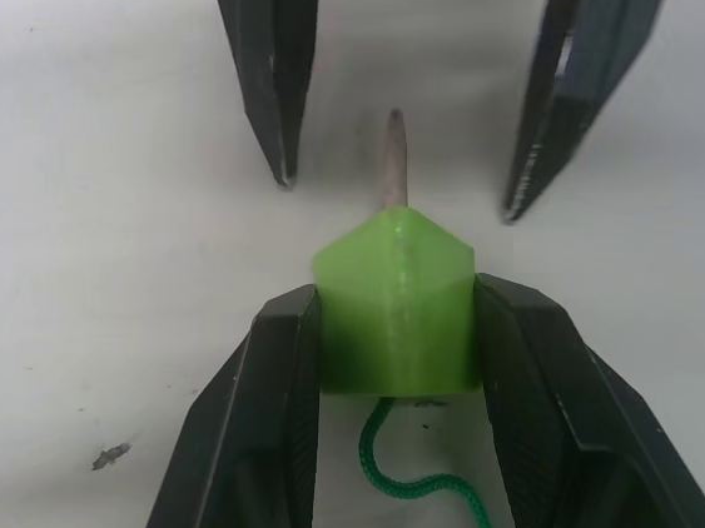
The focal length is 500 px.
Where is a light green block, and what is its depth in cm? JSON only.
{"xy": [395, 303], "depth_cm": 8.0}
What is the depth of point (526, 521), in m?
0.068
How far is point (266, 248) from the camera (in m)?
0.107
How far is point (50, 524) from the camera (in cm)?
8.7
